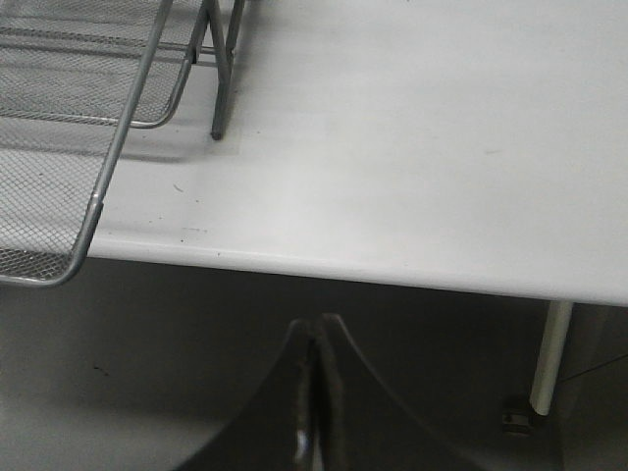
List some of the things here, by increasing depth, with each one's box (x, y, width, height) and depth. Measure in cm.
gray metal mesh tray: [0, 0, 173, 286], 43.2 cm
gray metal mesh tray: [0, 0, 202, 127], 45.8 cm

